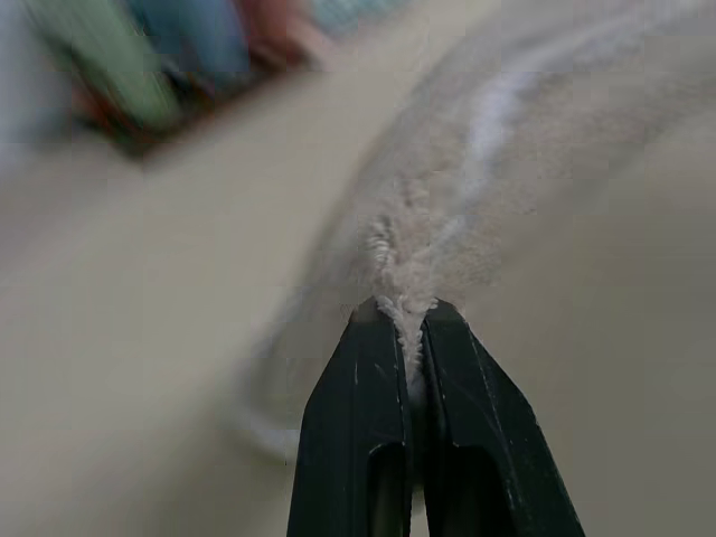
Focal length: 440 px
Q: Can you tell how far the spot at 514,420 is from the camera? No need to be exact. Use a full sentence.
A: The depth of the spot at 514,420 is 6 cm.
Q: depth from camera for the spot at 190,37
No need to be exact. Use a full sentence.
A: In camera coordinates, the spot at 190,37 has a depth of 38 cm.
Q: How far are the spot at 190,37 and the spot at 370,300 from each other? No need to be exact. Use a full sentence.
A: The spot at 190,37 and the spot at 370,300 sit about 39 cm from each other.
